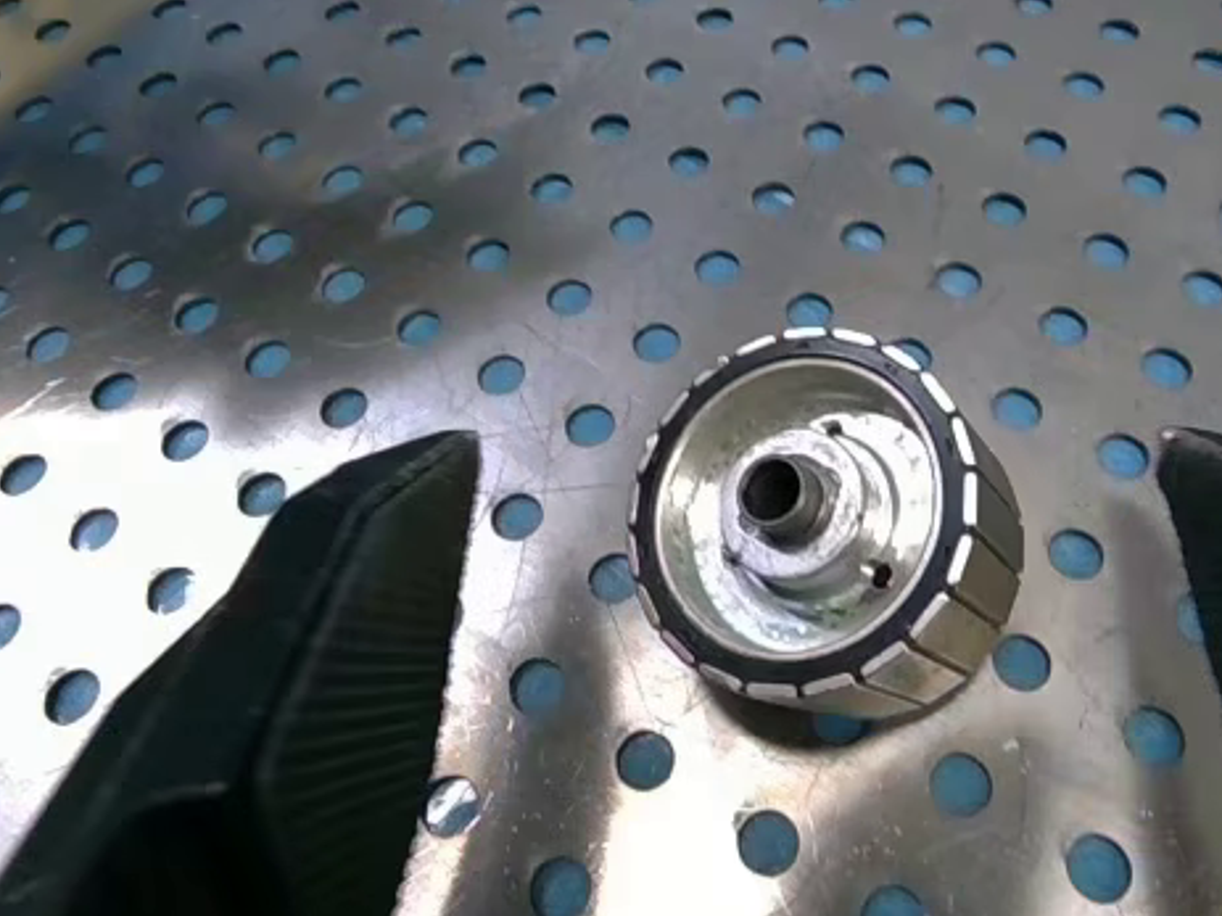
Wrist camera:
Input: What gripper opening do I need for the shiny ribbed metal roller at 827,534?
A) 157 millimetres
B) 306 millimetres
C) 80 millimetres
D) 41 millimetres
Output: D) 41 millimetres
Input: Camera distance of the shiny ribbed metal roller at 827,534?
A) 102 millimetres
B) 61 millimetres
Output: A) 102 millimetres
